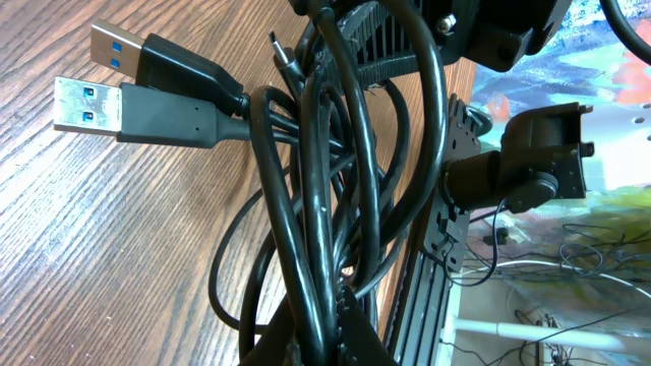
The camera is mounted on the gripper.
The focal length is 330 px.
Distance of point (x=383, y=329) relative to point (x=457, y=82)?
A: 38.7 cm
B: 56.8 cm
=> A
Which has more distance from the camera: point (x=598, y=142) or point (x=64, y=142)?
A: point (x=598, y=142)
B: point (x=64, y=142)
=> A
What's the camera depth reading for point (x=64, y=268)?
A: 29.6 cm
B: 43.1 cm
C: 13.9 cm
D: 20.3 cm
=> D
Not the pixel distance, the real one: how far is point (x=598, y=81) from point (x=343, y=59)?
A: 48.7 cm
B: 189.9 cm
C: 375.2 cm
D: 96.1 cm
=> D
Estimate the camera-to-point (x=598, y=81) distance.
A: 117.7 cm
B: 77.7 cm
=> B
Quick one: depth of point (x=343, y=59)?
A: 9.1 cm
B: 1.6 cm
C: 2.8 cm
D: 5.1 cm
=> A
